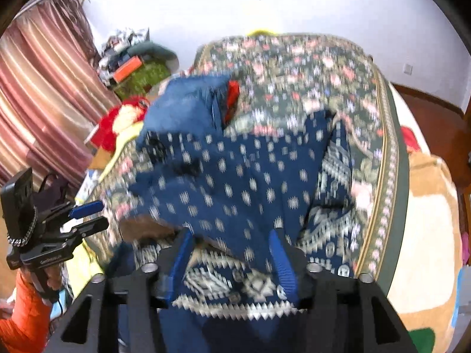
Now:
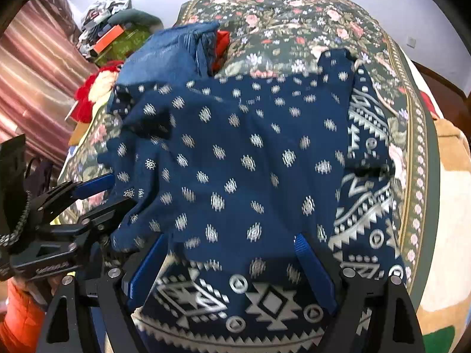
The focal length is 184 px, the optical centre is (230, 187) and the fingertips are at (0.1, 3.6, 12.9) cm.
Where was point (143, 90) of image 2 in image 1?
[171, 139]
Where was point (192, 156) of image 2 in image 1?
[210, 191]
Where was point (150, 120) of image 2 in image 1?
[186, 166]
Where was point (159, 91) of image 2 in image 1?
[193, 147]
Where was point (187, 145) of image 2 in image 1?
[209, 184]
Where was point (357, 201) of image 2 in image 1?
[319, 226]
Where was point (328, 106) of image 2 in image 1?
[305, 161]
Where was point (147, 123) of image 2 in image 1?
[184, 168]
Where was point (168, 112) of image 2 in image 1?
[199, 161]
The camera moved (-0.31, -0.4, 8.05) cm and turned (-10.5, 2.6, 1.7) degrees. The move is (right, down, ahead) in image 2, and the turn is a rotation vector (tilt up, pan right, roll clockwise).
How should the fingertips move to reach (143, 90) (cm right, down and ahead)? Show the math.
Same point in image 1: (171, 139)
Lens distortion: too large to triangulate
Estimated depth ≈ 22.4 cm
Right of the camera ≈ -12.9 cm
Down from the camera ≈ -14.4 cm
Offset = (right, down, depth) − fingertips = (-12.9, -14.4, 22.4) − (0.1, 3.6, 12.9) = (-13.0, -18.0, 9.5) cm
Is that point where the fingertips would close? no
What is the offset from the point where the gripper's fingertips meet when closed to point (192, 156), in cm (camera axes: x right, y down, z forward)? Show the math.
Same point in image 1: (210, 191)
Lens distortion: too large to triangulate
Estimated depth ≈ 14.0 cm
Right of the camera = (x − centre x) × depth / focal length = (192 − 230) × 14.0 / 184 = -2.9 cm
Down from the camera = (y − centre y) × depth / focal length = (156 − 187) × 14.0 / 184 = -2.4 cm
Offset = (right, down, depth) − fingertips = (-2.9, -2.4, 14.0) − (0.1, 3.6, 12.9) = (-3.0, -6.0, 1.1) cm
Is that point where the fingertips would close? no
